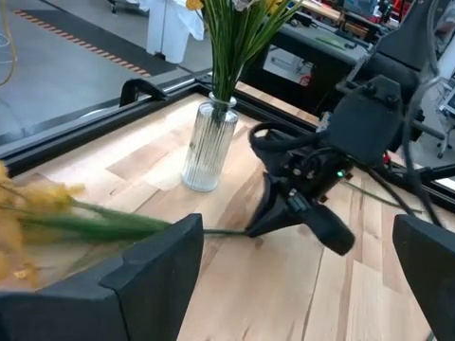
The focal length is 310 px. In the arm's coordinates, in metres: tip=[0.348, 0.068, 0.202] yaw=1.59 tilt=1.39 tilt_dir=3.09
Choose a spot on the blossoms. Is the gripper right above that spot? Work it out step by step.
Blossoms: at (1, 223)
Spot straight below the gripper: below the image
Error right in the image ≈ -0.199 m
Error up in the image ≈ 0.120 m
Image right, in the arm's axes = (cos(yaw), sin(yaw)) = (cos(1.59), sin(1.59)) = (-0.019, 1.000)
Image up, in the arm's axes = (-sin(yaw), cos(yaw)) = (-1.000, -0.019)
Move = error right × image right + error up × image up = -0.199 × (-0.019, 1.000) + 0.120 × (-1.000, -0.019) = (-0.116, -0.201) m
Target = tip + move = (0.348, 0.068) + (-0.116, -0.201) = (0.232, -0.133) m
Distance to move = √((-0.116)² + (-0.201)²) = 0.232 m
Lined up (within 0.02 m)? 0.232 ≥ 0.02, so no
